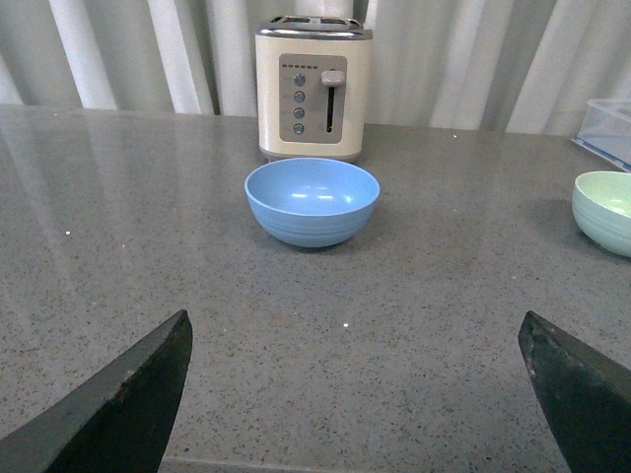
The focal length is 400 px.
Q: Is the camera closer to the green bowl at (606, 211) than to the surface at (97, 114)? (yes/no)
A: Yes.
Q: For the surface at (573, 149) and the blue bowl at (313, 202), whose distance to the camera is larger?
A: The surface at (573, 149).
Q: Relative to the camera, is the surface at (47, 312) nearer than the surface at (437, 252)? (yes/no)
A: Yes.
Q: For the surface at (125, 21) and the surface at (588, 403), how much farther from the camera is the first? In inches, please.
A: 25.0 inches.
